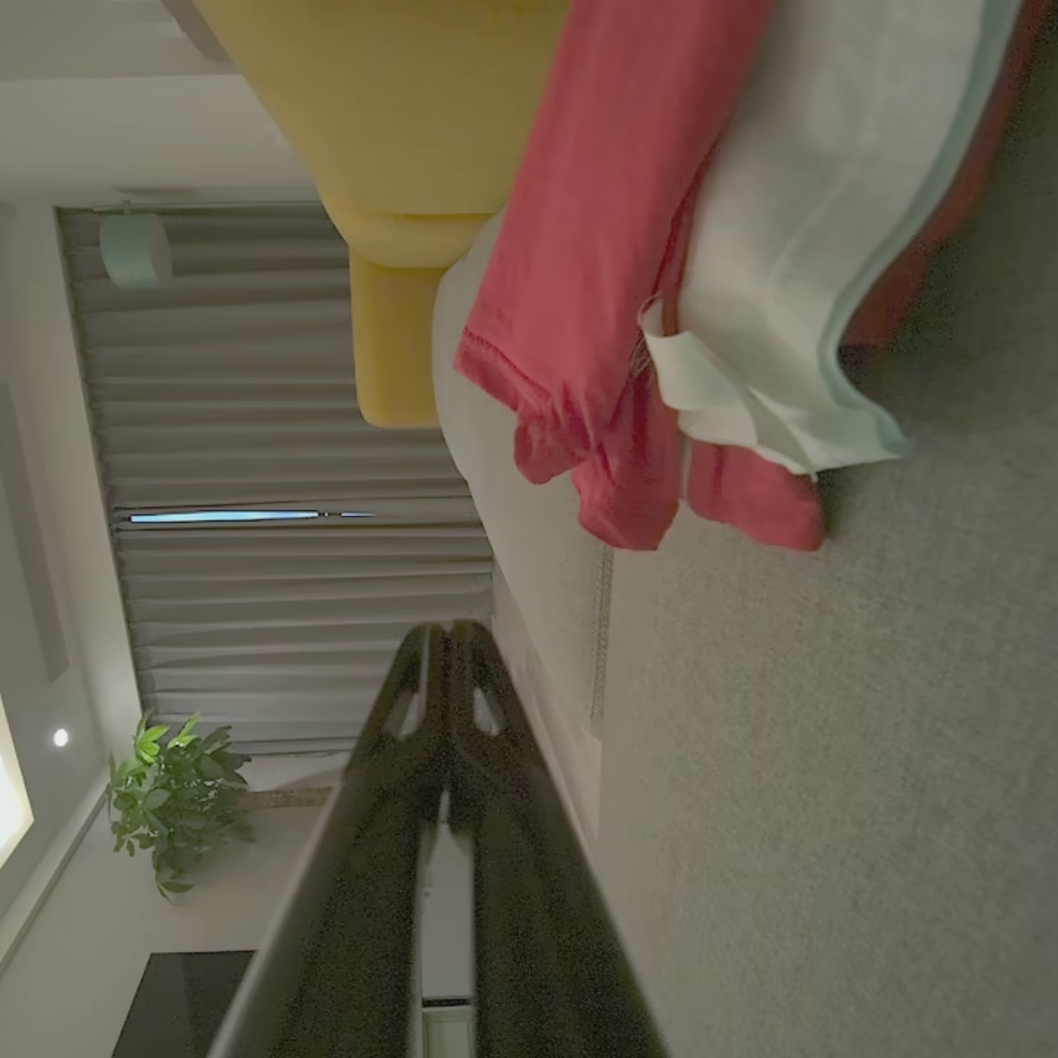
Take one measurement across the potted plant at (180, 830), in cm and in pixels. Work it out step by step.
True span ≈ 74.3 cm
Edges: (173, 735), (185, 890)
Span in the image = sqrt((185 - 173)^2 + (890 - 735)^2) = 155 px
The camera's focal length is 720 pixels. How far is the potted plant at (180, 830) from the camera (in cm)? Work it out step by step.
Distance from the camera = focal length * true span / span in the image = 720 * 74.3 / 155 = 345.1 cm
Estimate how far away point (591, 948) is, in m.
0.058
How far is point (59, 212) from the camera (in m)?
3.312
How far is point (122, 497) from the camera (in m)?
3.811
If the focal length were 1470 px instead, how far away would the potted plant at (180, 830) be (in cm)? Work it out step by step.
Distance from the camera = focal length * true span / span in the image = 1470 * 74.3 / 155 = 704.7 cm
